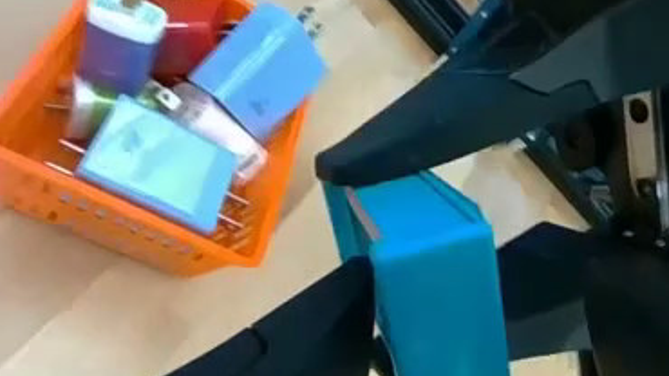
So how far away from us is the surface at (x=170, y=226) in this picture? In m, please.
0.245 m
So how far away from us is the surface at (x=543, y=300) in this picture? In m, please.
0.133 m
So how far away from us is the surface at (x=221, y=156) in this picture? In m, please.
0.272 m
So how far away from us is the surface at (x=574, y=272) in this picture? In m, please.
0.140 m
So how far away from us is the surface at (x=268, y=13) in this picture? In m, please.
0.295 m
